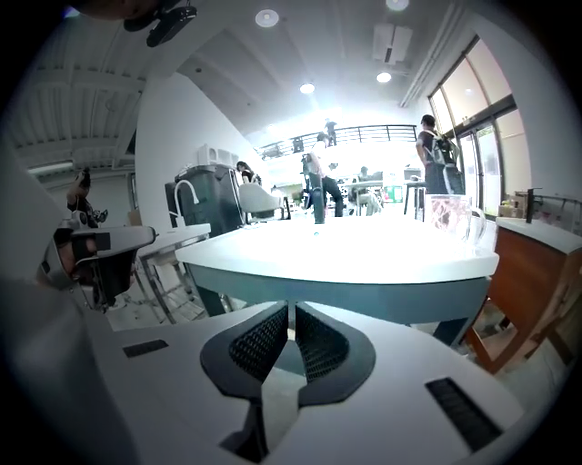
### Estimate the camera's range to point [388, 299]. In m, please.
0.15 meters

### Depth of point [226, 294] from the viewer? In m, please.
0.29 meters

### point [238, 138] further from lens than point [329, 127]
no

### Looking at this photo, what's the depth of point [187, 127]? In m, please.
1.73 meters

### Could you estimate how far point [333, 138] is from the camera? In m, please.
4.97 meters

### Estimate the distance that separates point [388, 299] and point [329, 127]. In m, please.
6.70 meters

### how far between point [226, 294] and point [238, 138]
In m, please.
4.02 meters

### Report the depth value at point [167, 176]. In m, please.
1.58 meters

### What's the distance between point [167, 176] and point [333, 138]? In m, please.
5.89 meters

